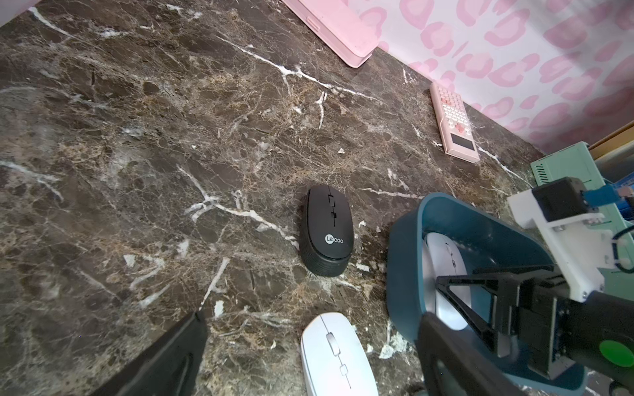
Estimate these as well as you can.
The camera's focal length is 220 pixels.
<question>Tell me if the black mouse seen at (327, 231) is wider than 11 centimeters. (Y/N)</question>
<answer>N</answer>
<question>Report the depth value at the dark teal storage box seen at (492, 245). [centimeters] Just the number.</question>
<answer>32</answer>
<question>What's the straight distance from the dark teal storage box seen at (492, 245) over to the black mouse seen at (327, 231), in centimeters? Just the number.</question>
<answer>26</answer>
